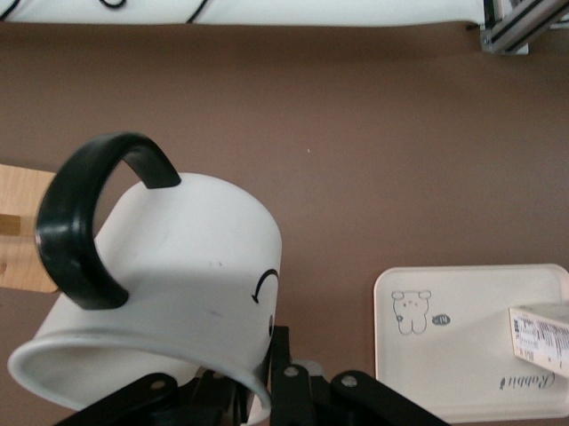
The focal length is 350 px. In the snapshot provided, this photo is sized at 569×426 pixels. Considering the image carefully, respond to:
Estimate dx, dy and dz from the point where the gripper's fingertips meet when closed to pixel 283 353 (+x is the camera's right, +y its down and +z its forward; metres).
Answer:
(0.009, -0.009, -0.031)

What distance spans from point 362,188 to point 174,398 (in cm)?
43.4

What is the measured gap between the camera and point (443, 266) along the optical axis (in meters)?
0.51

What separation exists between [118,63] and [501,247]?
2.054ft

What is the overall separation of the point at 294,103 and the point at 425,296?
13.45 inches

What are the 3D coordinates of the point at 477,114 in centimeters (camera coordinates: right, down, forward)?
(29.5, -16.0, 53.0)

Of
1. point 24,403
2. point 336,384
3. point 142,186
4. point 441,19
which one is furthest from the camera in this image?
point 441,19

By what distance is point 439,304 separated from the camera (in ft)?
1.64

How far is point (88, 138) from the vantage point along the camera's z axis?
479 mm

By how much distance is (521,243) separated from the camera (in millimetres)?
519

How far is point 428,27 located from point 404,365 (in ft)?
1.68

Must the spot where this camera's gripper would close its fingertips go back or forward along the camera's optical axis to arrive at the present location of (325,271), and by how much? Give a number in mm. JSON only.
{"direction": "forward", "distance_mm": 328}

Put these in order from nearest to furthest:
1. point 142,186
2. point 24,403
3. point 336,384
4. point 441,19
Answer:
1. point 336,384
2. point 142,186
3. point 24,403
4. point 441,19

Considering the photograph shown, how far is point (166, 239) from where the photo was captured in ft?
0.40

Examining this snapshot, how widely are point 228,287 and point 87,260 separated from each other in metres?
0.05

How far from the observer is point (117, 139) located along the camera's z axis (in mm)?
107

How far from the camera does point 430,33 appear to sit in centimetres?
53.2

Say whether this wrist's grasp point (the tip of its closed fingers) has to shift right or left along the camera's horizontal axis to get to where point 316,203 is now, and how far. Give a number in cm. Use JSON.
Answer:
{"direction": "right", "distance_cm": 5.3}

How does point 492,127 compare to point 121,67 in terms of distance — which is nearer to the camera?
point 121,67

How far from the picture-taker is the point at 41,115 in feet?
1.56

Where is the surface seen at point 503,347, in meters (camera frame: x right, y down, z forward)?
(0.318, 0.193, 0.502)

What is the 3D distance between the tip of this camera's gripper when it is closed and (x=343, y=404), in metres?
0.07

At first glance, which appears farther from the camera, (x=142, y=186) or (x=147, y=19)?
(x=147, y=19)

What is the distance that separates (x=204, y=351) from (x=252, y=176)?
40.4 centimetres

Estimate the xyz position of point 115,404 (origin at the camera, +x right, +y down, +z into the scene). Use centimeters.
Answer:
(-5.1, 5.5, 10.1)

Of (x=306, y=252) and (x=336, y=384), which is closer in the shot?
(x=336, y=384)

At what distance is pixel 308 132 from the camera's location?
19.88 inches
